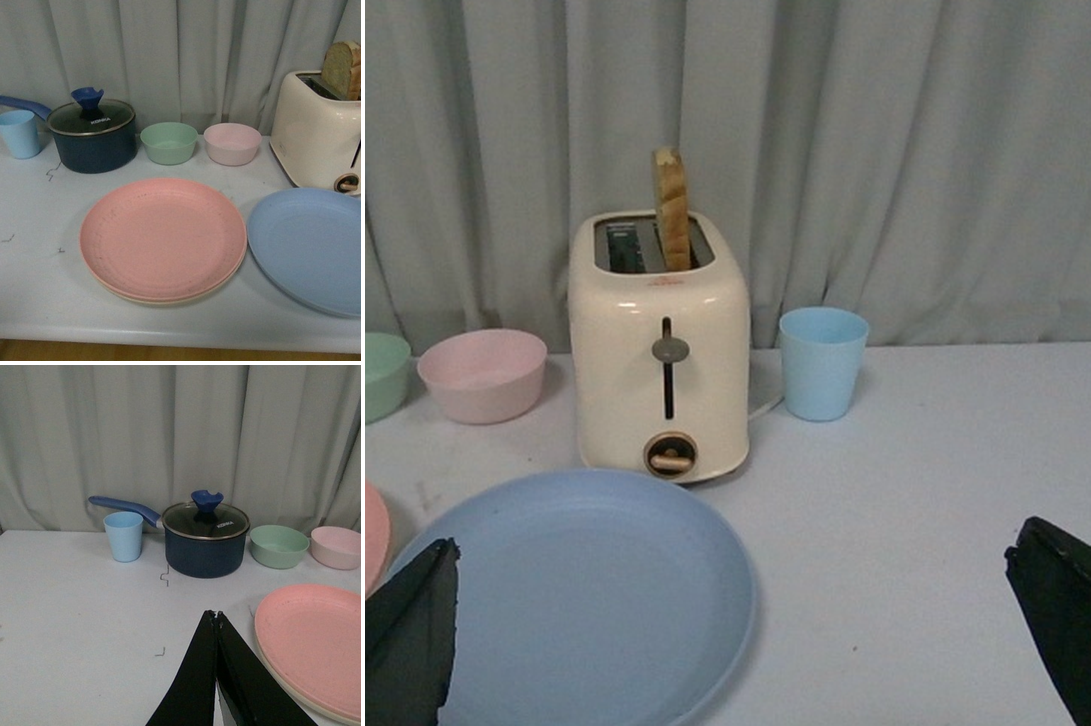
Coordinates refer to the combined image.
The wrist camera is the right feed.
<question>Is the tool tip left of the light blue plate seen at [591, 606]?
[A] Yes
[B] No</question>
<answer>[B]</answer>
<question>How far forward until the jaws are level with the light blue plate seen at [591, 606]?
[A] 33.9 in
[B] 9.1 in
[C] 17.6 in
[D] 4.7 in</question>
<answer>[B]</answer>
